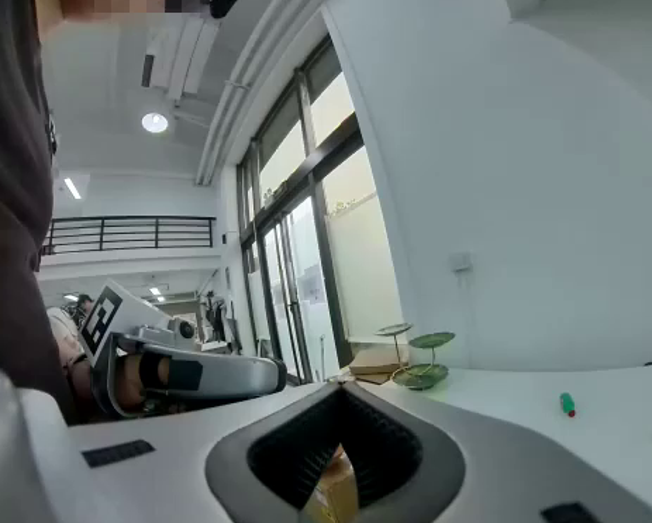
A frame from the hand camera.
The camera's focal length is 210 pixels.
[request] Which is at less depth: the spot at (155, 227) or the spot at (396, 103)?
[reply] The spot at (396, 103)
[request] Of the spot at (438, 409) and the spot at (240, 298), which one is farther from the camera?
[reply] The spot at (240, 298)
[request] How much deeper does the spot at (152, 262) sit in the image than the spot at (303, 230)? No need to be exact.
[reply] 1.5 m
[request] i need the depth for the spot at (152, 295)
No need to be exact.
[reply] 4.1 m
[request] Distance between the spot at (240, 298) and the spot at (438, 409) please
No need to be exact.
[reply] 4.4 m
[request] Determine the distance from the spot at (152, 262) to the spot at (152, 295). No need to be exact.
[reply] 0.7 m
